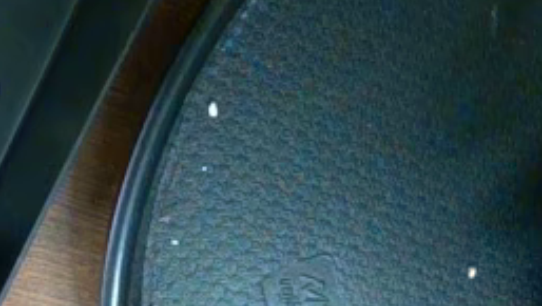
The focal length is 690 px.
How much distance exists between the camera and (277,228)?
235mm

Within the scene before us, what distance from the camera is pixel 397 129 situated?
239 mm

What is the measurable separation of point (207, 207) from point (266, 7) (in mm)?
66

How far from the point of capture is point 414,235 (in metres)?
0.254

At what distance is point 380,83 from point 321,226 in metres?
0.051

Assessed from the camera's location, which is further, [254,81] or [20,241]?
[254,81]

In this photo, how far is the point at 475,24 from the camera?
0.237m

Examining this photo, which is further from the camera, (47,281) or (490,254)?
(490,254)

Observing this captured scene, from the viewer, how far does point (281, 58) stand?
0.217 meters

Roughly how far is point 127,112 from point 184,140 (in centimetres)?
2.0

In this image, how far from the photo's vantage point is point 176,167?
8.46 inches

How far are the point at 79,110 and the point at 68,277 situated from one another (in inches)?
2.86

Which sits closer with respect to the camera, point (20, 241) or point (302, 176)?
point (20, 241)

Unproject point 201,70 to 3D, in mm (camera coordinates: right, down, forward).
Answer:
(-20, -23, 195)

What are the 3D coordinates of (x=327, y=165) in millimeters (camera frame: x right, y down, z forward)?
(17, 4, 234)

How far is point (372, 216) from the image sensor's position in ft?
0.807

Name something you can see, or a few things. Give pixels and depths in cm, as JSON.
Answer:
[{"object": "round tray", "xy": [492, 74], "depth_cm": 24.5}, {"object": "small black tray", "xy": [51, 74], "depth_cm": 19.3}]

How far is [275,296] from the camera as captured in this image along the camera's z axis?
0.797 ft
